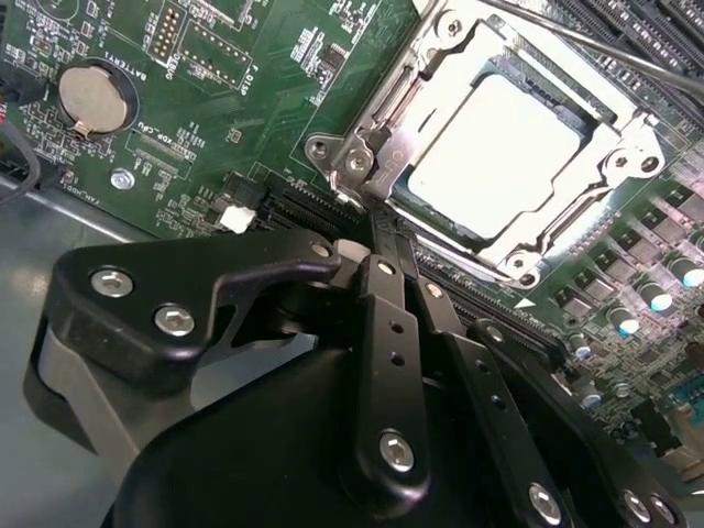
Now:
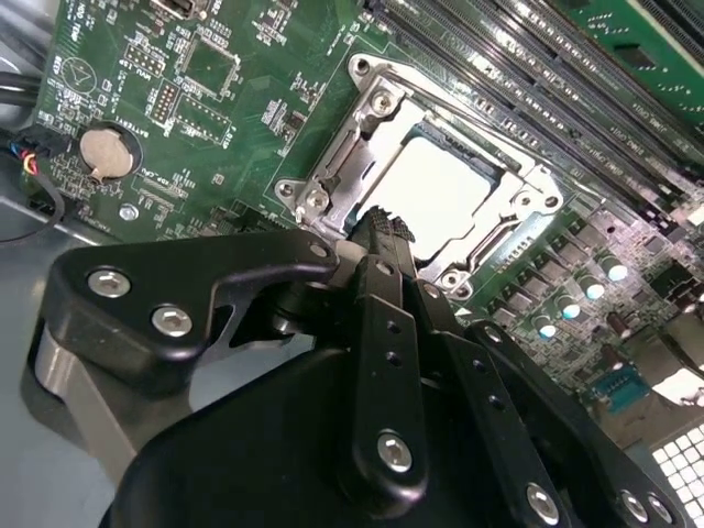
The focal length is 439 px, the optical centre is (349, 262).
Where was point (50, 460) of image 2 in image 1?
[33, 477]
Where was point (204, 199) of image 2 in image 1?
[215, 162]
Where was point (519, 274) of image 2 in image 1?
[598, 257]
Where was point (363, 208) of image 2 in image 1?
[417, 172]
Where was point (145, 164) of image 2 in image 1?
[143, 116]
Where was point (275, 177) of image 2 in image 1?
[306, 133]
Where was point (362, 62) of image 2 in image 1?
out of view
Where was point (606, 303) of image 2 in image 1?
[700, 292]
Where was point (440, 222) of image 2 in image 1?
[512, 190]
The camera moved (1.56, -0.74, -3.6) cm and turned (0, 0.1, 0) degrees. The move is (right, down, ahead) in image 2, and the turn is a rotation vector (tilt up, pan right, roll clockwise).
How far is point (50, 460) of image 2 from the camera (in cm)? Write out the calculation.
Same point in image 1: (33, 477)
Lens distortion: small
Corrected for the turn = (33, 477) rotated by (0, -0.1, 0) degrees = (32, 477)
Parallax in x = 32 - 50 = -18 px
Pixels from centre = 32 - 349 = -317 px
Depth = (focal length * move right - pixels from centre * move ahead) / parallax = (439 * 1.56 - (-317) * (-3.6)) / (-18) = (684.84 - 1141.2) / (-18) = -456.36 / (-18) = 25.4 cm
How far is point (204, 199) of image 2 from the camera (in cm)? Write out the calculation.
Same point in image 1: (215, 162)
Lens distortion: small
Corrected for the turn = (215, 162) rotated by (0, -0.1, 0) degrees = (214, 162)
Parallax in y = 162 - 199 = -37 px
Pixels from centre = 162 - 262 = -100 px
Depth = (focal length * move down - pixels from centre * move ahead) / parallax = (439 * (-0.74) - (-100) * (-3.6)) / (-37) = (-324.86 - 360) / (-37) = -684.86 / (-37) = 18.5 cm
